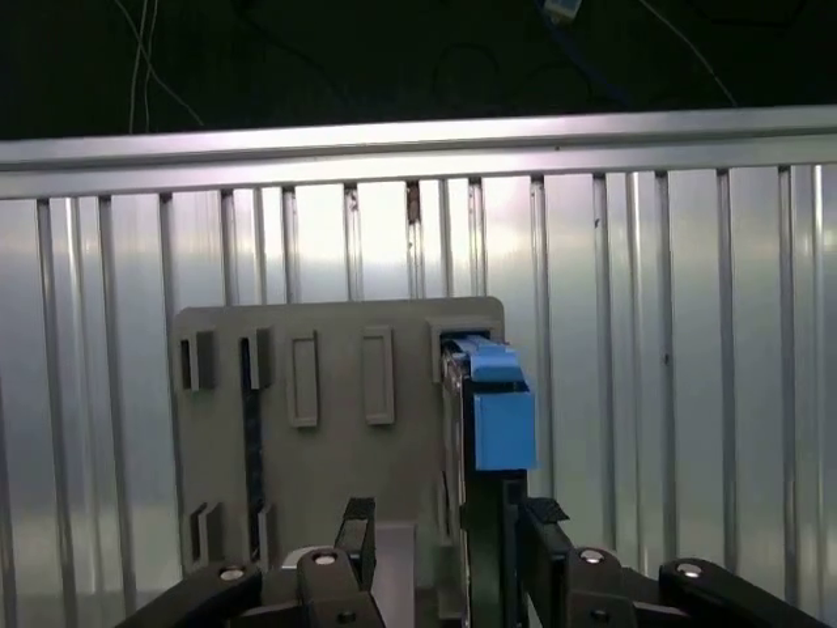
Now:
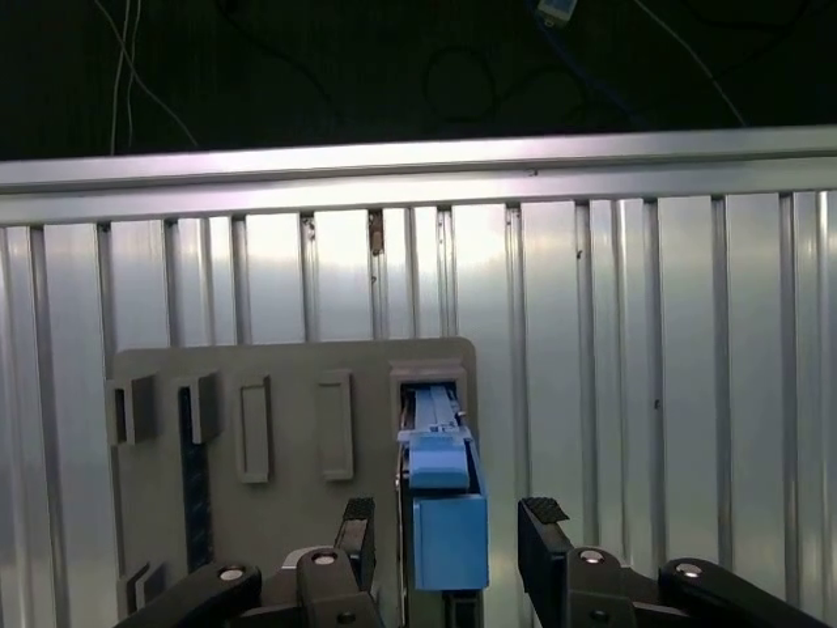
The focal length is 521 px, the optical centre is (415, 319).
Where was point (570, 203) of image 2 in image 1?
[589, 176]
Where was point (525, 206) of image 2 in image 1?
[547, 178]
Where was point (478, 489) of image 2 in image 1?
[527, 389]
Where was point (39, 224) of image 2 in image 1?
[107, 194]
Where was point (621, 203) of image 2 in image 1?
[635, 176]
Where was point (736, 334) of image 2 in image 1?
[739, 295]
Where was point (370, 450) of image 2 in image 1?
[408, 399]
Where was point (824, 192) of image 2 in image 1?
[819, 166]
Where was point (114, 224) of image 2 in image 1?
[175, 194]
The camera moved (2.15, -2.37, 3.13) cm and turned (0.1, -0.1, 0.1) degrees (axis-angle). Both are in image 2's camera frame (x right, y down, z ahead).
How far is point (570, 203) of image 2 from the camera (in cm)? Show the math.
Same point in image 1: (589, 176)
Lens distortion: small
With the camera's turn undone = (589, 176) rotated by (-0.1, 0.1, -0.1) degrees = (590, 177)
Shift in y = 177 - 203 = -26 px
Pixels from centre = 177 - 319 = -142 px
Depth = (focal length × move down - pixels from centre × move ahead) / shift = (521 × (-2.37) - (-142) × 3.13) / (-26) = (-1234.77 - (-444.46)) / (-26) = -790.31 / (-26) = 30.4 cm
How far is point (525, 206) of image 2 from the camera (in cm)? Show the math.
Same point in image 1: (547, 178)
Lens distortion: small
With the camera's turn undone = (547, 178) rotated by (-0.1, 0.1, -0.1) degrees = (548, 179)
Shift in y = 179 - 206 = -27 px
Pixels from centre = 179 - 319 = -140 px
Depth = (focal length × move down - pixels from centre × move ahead) / shift = (521 × (-2.37) - (-140) × 3.13) / (-27) = (-1234.77 - (-438.2)) / (-27) = -796.57 / (-27) = 29.5 cm
